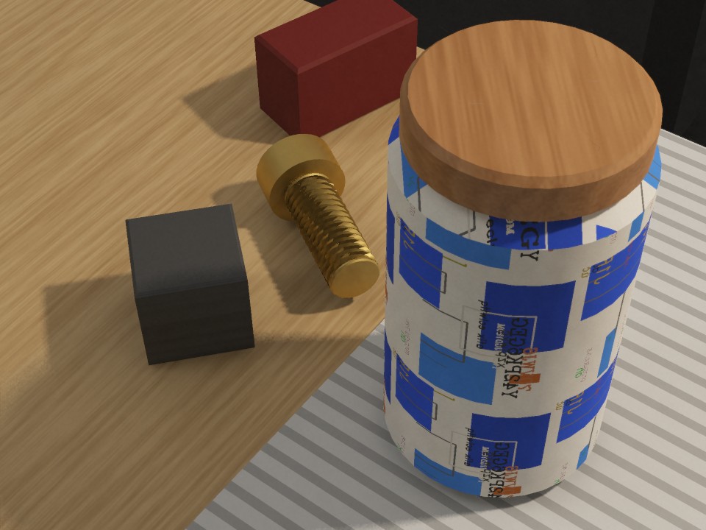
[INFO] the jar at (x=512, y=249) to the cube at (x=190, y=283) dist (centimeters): 14.0
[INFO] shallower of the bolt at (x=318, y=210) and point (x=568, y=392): point (x=568, y=392)
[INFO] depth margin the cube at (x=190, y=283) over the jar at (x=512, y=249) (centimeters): 10.3
